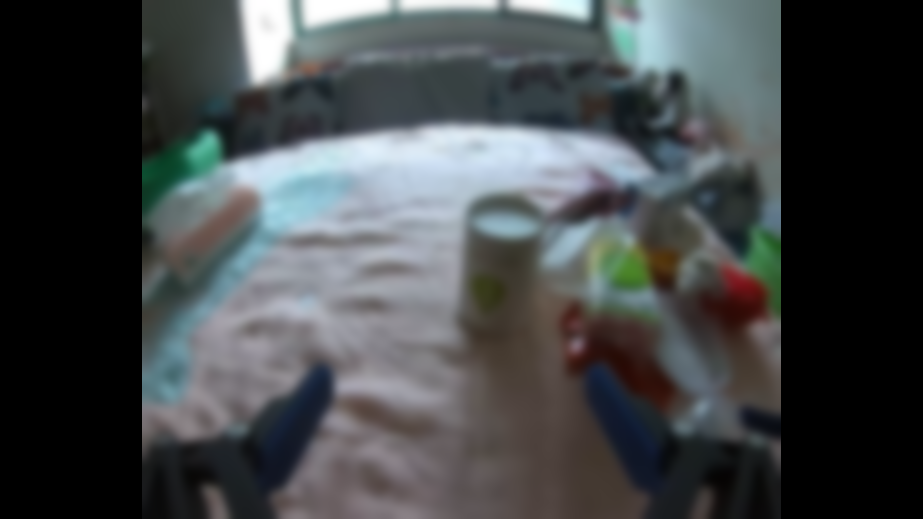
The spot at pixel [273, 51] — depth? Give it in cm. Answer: 123.6 centimeters
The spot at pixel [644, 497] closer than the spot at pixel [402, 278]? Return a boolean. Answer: true
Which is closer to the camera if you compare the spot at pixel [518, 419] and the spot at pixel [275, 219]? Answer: the spot at pixel [518, 419]
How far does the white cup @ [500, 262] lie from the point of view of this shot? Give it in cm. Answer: 19.1 centimeters
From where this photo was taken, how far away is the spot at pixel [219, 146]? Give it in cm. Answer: 40.6 centimeters
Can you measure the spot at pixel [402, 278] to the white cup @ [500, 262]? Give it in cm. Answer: 11.1 centimeters
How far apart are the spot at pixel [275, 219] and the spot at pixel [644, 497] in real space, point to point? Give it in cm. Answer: 47.9 centimeters
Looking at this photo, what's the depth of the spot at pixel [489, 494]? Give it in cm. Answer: 14.0 centimeters
